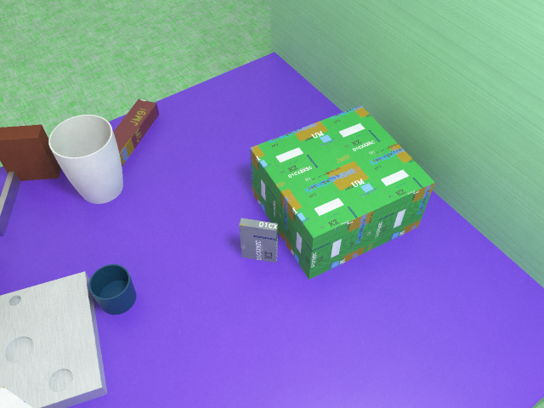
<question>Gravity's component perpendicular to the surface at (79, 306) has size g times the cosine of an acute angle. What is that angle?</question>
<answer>0°</answer>
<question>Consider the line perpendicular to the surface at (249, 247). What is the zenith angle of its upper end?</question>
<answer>90°</answer>
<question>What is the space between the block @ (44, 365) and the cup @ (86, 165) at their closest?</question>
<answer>121 millimeters</answer>
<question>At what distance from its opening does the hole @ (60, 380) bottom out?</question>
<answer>6 millimeters</answer>
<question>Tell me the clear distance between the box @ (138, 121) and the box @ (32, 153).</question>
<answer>63 millimeters</answer>
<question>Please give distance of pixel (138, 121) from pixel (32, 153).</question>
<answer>165 millimeters</answer>
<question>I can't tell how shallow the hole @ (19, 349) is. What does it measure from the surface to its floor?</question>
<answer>6 millimeters</answer>
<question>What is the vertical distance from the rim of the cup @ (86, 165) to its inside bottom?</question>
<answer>105 millimeters</answer>
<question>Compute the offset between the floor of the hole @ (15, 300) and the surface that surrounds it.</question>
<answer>8 millimeters</answer>
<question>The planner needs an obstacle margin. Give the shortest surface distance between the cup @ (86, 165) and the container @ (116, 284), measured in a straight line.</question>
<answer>128 millimeters</answer>
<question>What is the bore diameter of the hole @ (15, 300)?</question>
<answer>14 millimeters</answer>
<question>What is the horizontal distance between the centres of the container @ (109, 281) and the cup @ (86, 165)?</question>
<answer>190 millimeters</answer>
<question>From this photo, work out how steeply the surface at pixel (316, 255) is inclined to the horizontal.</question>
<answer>90°</answer>
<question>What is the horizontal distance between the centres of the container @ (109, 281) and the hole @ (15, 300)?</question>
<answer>118 millimeters</answer>
